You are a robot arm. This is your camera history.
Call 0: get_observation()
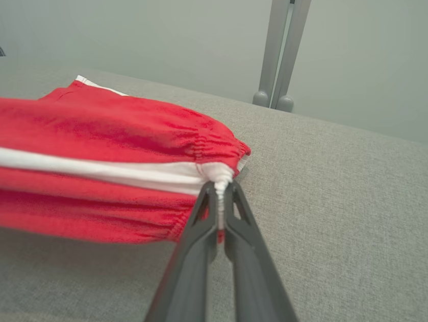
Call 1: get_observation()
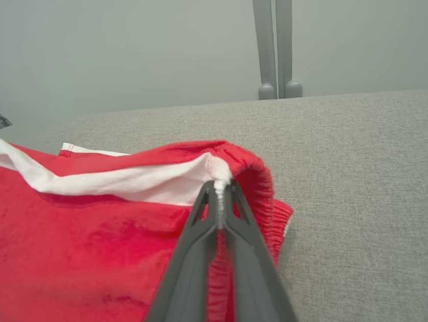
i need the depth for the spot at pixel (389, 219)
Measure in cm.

around 18 cm

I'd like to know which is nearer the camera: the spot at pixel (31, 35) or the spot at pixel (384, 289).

the spot at pixel (384, 289)

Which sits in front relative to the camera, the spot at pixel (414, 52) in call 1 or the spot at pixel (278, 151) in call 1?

the spot at pixel (278, 151) in call 1

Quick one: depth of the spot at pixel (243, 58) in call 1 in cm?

around 60 cm

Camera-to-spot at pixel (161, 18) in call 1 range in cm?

around 57 cm

